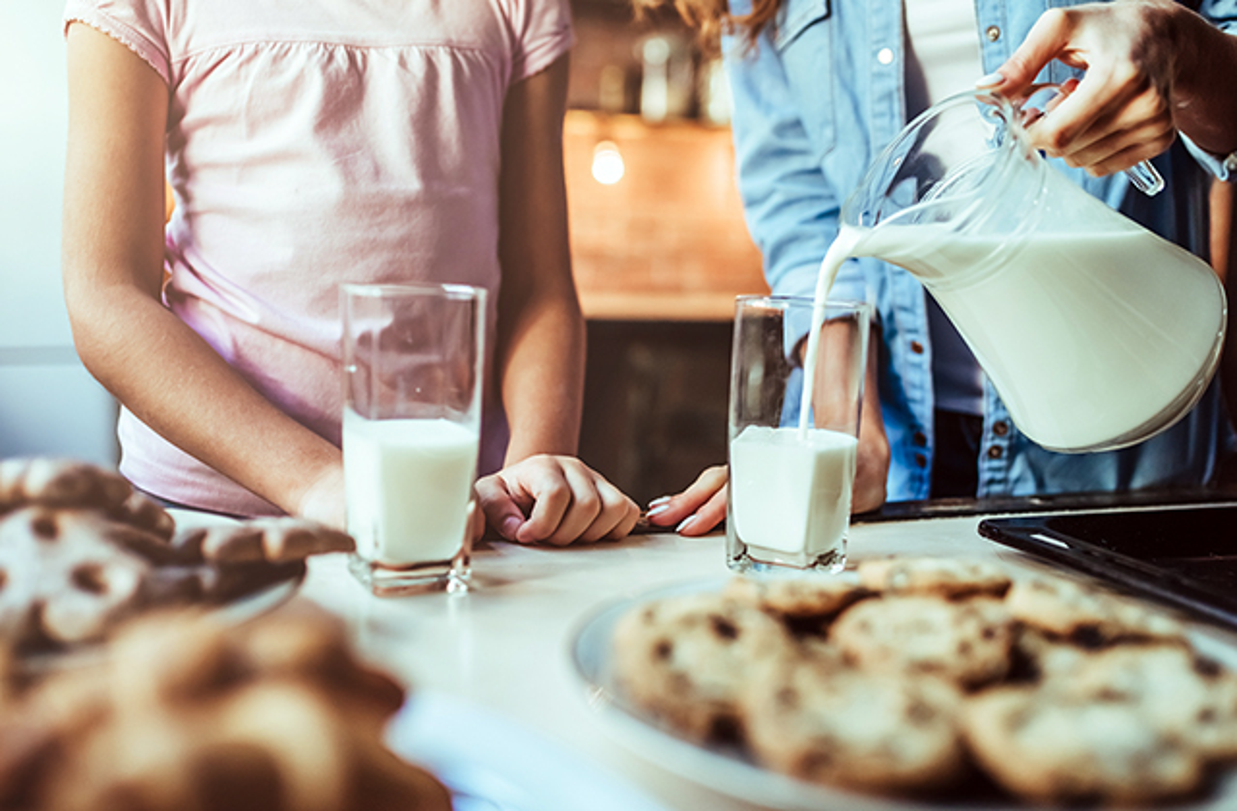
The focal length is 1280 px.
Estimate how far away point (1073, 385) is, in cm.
67.4
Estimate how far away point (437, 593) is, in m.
0.578
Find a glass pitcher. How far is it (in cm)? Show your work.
Position in the image: (1040, 277)
Opposite edges: (890, 145), (1187, 408)
Span in pixels = √((1187 - 890)² + (408 - 145)²) = 397 px
True span ≈ 20.7 cm
Depth = focal length · true span / span in pixels = 1280 · 20.7 / 397 = 66.7 cm
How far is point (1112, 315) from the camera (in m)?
0.666
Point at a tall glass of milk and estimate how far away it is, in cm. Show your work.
Position in the image: (410, 431)
Opposite edges: (410, 589), (414, 288)
Span in pixels = √((414 - 410)² + (589 - 288)²) = 301 px
True span ≈ 13.5 cm
Depth = focal length · true span / span in pixels = 1280 · 13.5 / 301 = 57.4 cm
